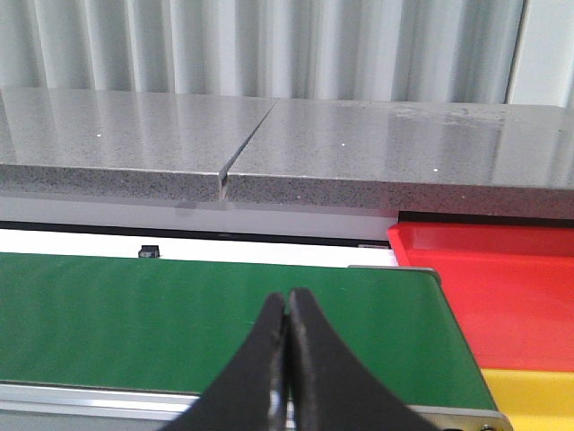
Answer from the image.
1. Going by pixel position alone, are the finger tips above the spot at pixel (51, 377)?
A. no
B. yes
B.
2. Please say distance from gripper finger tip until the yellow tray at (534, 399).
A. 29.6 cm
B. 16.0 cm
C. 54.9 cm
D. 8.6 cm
A.
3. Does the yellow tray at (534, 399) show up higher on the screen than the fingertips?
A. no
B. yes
A.
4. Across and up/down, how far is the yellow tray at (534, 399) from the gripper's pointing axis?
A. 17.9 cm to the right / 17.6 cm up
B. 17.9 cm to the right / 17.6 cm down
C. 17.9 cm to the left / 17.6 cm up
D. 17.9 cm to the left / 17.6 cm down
B.
